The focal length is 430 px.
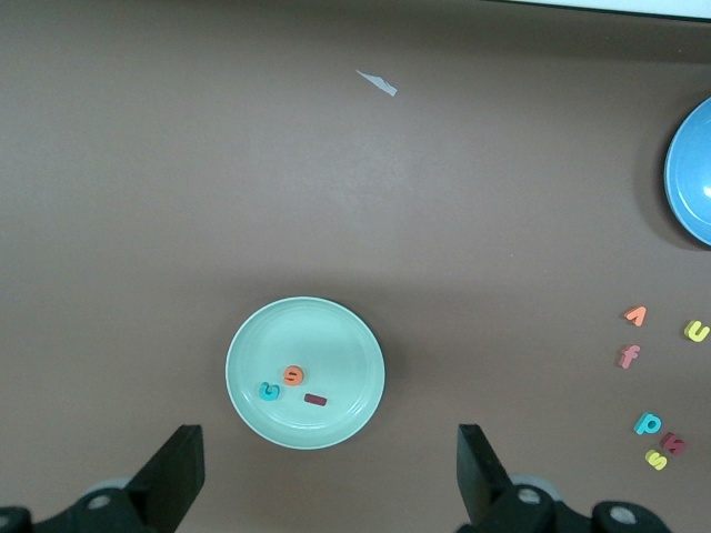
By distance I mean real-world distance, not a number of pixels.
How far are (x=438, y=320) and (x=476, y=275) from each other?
0.242 ft

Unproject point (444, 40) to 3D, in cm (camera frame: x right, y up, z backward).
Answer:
(10.3, 27.5, -51.0)

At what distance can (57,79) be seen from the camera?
1.684 feet

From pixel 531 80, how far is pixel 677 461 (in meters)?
0.54

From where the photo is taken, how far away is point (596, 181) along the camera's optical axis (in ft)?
1.74

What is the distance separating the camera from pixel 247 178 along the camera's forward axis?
0.53 m

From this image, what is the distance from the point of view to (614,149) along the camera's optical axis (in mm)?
526

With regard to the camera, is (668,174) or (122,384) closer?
(668,174)

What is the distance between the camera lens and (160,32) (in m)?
0.51

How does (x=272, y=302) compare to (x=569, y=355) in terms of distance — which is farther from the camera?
(x=569, y=355)

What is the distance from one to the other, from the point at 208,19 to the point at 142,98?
122 millimetres

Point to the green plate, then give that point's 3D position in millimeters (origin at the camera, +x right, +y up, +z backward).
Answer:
[333,339], at (-32, -86, -548)

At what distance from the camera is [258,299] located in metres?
0.55

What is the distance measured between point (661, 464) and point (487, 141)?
0.49 metres

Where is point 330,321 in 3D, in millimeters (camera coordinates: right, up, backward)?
(-36, -63, -543)

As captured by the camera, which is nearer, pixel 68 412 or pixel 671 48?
pixel 671 48

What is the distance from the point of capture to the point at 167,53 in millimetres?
510

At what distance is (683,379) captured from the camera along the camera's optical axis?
56.2 centimetres
